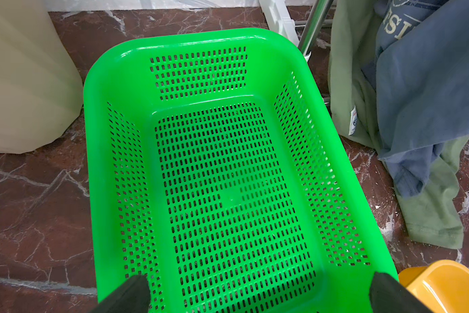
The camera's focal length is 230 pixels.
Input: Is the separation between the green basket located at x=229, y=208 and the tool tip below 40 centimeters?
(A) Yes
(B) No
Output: (A)
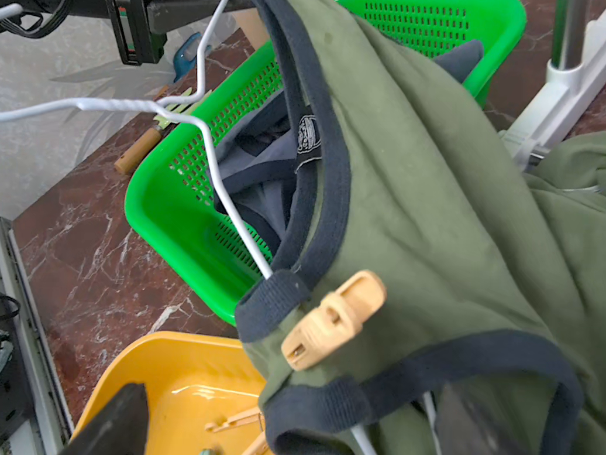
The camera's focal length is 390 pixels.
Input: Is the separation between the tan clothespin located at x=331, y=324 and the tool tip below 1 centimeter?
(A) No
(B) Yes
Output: (A)
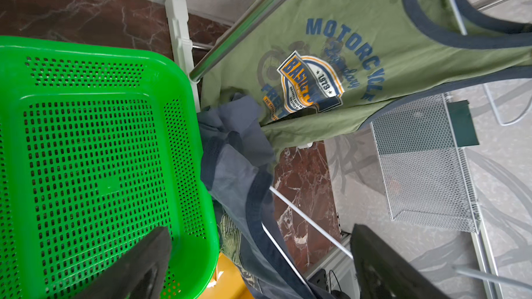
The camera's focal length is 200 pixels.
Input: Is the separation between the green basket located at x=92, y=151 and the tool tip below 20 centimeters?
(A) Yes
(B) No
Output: (B)
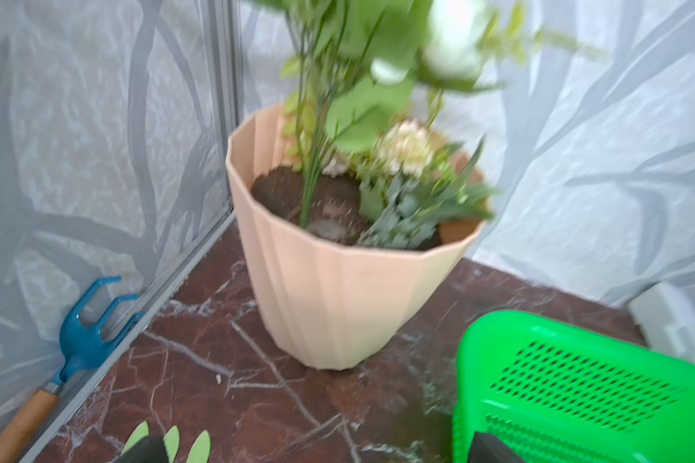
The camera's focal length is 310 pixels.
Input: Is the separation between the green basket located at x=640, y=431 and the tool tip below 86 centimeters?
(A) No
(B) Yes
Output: (B)
